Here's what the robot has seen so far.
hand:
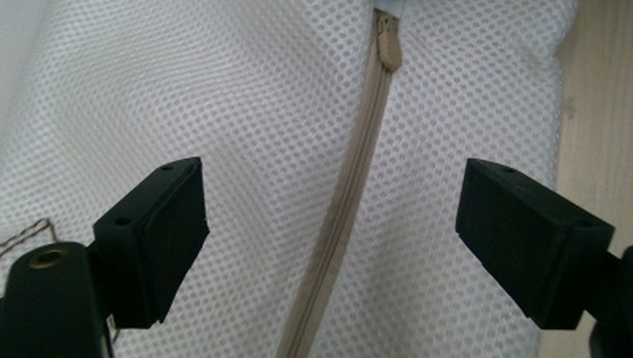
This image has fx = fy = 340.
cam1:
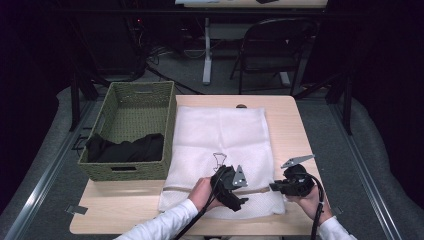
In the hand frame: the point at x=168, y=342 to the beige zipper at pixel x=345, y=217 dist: 0.096 m
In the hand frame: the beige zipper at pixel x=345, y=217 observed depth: 0.160 m
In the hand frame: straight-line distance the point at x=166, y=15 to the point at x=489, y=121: 0.186 m
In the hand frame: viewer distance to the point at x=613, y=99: 0.168 m
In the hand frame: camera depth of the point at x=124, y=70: 0.197 m
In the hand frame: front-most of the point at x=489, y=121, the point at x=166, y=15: the point at x=489, y=121
